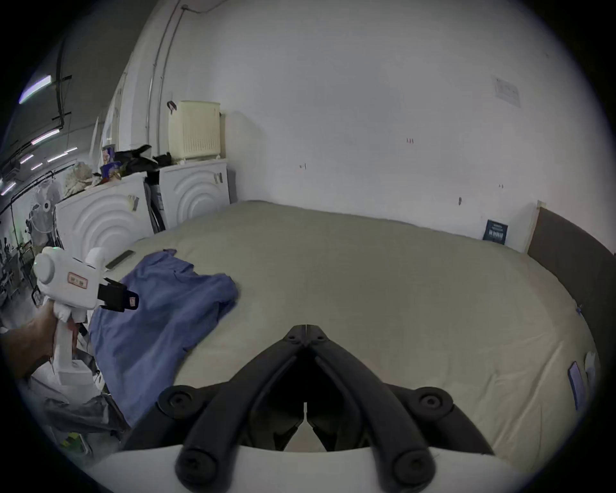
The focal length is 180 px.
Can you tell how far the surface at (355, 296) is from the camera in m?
0.392 m
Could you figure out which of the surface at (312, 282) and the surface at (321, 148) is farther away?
the surface at (321, 148)
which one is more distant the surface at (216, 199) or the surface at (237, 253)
the surface at (216, 199)
